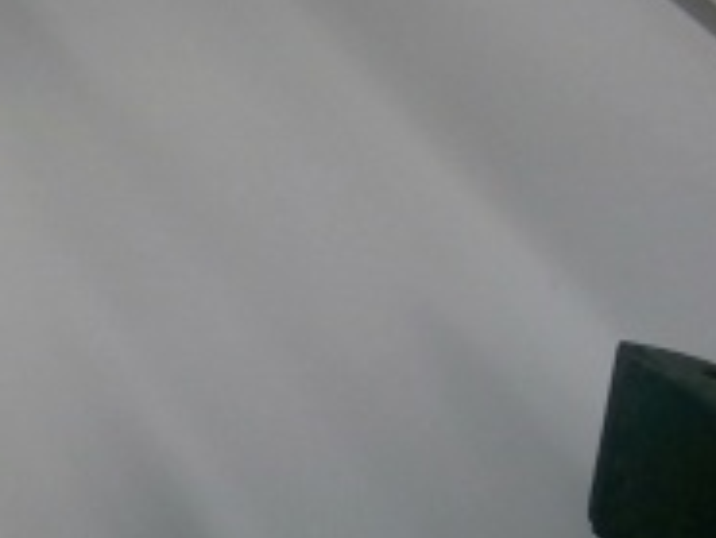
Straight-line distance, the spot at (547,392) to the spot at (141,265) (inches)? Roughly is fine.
4

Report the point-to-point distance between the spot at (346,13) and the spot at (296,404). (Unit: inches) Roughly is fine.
5

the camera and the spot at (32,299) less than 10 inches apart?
yes

